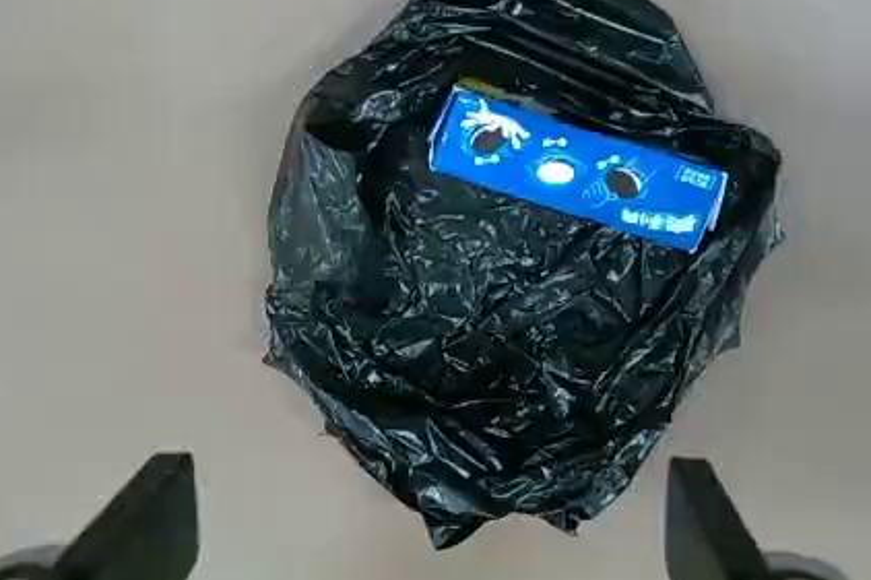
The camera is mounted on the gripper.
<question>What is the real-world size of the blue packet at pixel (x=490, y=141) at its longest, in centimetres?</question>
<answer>18.1 centimetres</answer>
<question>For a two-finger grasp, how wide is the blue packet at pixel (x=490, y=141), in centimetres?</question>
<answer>5.3 centimetres</answer>
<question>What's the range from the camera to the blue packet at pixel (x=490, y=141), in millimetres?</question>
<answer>475 millimetres</answer>
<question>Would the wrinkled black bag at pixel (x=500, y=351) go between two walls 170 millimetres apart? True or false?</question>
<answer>false</answer>
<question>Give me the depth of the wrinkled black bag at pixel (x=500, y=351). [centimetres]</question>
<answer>57.9 centimetres</answer>
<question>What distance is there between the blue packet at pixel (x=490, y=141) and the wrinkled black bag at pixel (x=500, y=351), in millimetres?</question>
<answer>177 millimetres</answer>
